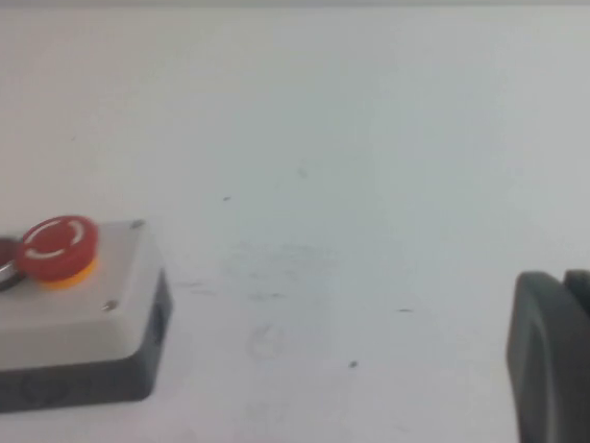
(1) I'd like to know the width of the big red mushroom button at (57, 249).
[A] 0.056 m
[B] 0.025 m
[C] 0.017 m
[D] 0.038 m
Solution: [D]
